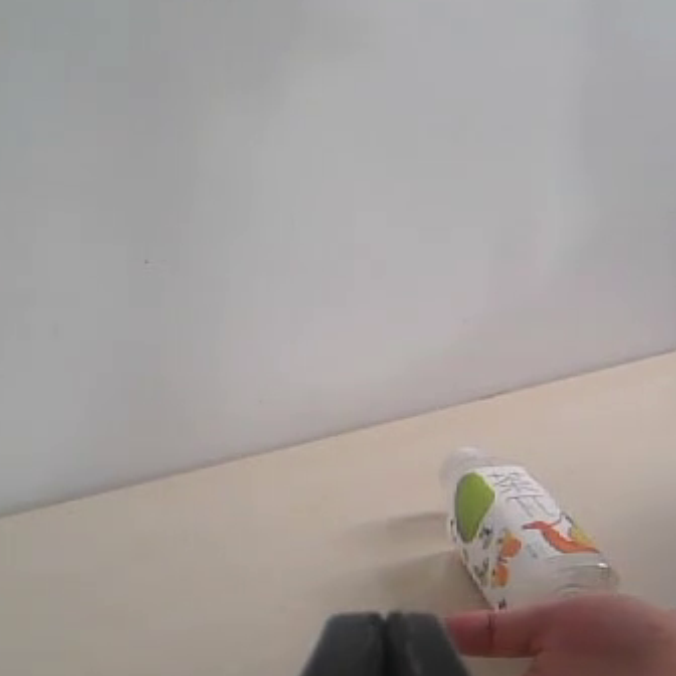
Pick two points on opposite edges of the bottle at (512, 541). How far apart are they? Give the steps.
Real size ≈ 7.0 cm
Edges: (471, 577), (558, 503)
Size in the image = √((558 - 471)² + (577 - 503)²) = 114 px
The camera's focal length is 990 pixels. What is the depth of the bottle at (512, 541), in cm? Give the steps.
Distance = focal length · real size / size in the image = 990 · 7.0 / 114 = 60.8 cm
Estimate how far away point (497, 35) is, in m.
0.760
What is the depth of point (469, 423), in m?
0.862
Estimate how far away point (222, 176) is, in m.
0.674
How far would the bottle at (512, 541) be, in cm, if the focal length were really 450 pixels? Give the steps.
Distance = focal length · real size / size in the image = 450 · 7.0 / 114 = 27.6 cm
